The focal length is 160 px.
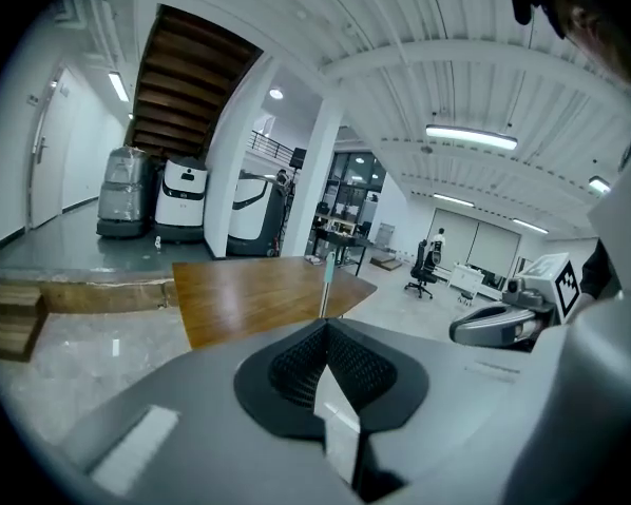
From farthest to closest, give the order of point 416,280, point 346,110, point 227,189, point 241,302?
1. point 416,280
2. point 346,110
3. point 227,189
4. point 241,302

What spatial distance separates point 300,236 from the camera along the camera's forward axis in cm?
199.5

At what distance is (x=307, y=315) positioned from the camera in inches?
22.59

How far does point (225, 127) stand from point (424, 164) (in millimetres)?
3983

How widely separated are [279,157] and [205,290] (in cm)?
831.3

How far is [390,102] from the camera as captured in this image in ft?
5.02

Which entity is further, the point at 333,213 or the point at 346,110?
the point at 333,213

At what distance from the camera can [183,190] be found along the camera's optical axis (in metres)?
1.52

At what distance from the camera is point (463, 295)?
308.0cm

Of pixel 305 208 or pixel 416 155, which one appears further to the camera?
pixel 416 155

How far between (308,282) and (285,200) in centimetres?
168.2

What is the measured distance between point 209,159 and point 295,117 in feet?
20.14

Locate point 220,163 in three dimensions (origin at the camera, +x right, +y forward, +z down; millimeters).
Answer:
(-1163, 1596, -1046)

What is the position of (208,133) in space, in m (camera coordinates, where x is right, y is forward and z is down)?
(-1.756, 1.896, -1.878)

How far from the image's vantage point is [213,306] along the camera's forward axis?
0.47 m

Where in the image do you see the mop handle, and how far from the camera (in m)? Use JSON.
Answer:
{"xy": [327, 282], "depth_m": 0.510}

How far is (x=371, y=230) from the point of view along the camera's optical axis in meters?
6.19

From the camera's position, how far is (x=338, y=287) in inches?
34.67
